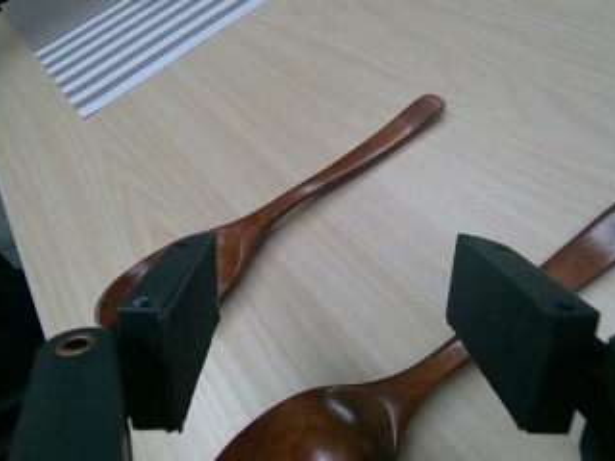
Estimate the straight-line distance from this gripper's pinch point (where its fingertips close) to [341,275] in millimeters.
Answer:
61

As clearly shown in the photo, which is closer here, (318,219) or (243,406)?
(243,406)

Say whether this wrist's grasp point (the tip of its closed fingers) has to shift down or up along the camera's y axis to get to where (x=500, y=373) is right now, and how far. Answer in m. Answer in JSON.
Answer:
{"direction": "down", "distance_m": 0.021}

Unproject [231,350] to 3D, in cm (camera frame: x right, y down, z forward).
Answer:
(-3.0, 4.8, 16.4)

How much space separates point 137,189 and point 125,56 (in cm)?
15.5

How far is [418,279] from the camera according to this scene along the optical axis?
163mm

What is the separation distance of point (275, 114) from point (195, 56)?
104 millimetres

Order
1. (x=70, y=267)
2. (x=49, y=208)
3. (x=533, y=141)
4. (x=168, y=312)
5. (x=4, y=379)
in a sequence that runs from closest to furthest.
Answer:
(x=168, y=312) → (x=533, y=141) → (x=70, y=267) → (x=49, y=208) → (x=4, y=379)

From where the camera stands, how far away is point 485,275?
0.087m

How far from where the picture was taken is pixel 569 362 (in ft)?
0.225

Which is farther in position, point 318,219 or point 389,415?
point 318,219

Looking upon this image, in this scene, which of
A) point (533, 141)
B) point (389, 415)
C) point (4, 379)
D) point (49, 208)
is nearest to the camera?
point (389, 415)

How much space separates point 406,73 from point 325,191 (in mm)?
89

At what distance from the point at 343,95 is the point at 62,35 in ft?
0.997

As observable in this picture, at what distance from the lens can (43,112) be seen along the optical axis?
30.6cm

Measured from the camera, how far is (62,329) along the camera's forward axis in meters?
0.189

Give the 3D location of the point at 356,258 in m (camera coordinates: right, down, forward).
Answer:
(0.020, 0.012, 0.174)

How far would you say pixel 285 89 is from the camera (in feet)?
0.820

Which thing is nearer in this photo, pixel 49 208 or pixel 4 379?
pixel 49 208

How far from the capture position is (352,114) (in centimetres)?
22.4

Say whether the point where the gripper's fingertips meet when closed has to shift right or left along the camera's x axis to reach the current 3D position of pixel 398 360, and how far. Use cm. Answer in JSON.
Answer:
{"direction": "right", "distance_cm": 2.7}

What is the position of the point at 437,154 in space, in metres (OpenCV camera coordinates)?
(0.060, -0.035, 0.195)

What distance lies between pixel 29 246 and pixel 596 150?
0.282 m

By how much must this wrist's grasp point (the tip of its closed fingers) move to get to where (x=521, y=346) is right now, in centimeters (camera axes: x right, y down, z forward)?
(3.3, 1.4, -3.8)

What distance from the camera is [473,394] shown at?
137 millimetres

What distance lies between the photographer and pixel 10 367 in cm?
27.8

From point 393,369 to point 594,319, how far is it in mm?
88
